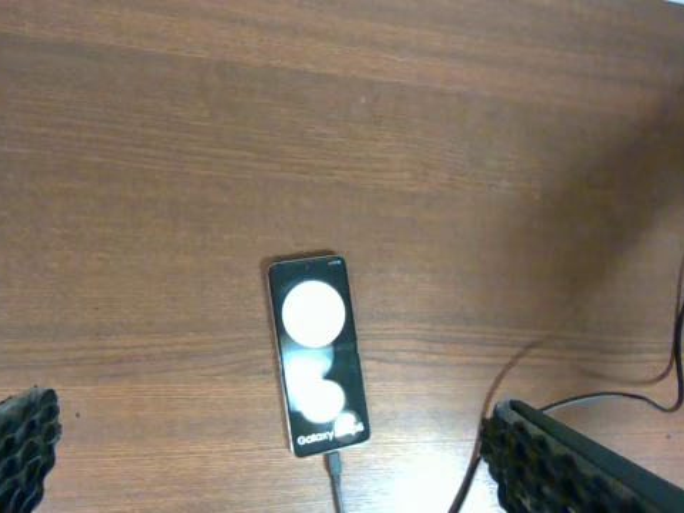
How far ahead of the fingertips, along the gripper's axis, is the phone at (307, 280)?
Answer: 28.2cm
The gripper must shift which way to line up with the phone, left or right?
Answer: Right
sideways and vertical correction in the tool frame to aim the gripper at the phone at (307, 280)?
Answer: Right by 2.2cm, down by 12.3cm
